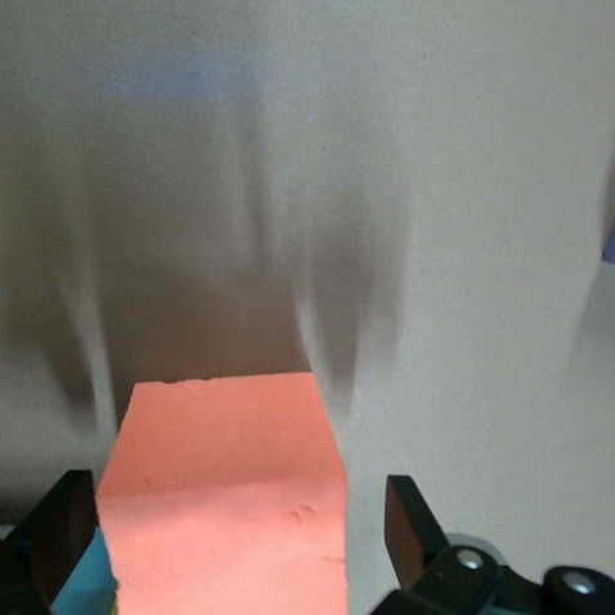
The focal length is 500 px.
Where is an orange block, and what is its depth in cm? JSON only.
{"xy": [224, 493], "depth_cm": 11.5}
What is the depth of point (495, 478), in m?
0.198
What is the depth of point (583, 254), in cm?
17.0
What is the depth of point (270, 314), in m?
0.166
